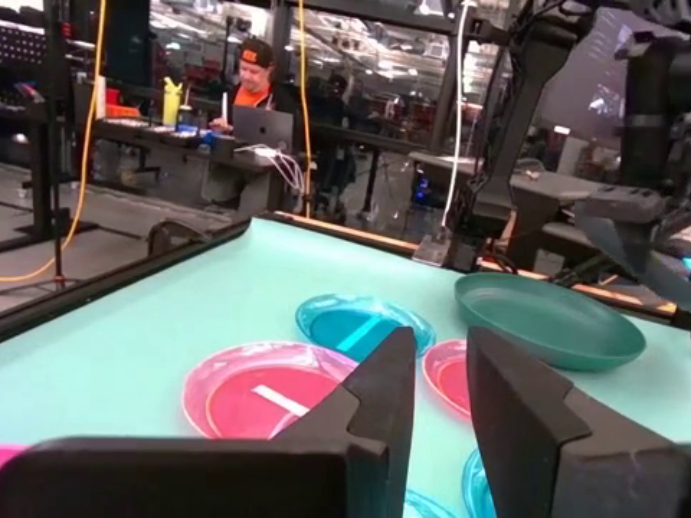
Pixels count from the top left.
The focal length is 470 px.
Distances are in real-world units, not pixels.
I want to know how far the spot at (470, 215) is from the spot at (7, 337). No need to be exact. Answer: 56 centimeters
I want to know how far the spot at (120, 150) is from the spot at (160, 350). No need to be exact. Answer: 372 centimeters
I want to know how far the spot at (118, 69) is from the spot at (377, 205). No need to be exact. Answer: 188 centimeters
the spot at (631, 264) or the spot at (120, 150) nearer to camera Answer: the spot at (631, 264)
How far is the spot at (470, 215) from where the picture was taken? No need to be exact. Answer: 69 centimeters
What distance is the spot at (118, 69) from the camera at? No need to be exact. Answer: 311 centimeters
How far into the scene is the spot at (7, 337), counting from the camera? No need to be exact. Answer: 41 centimeters
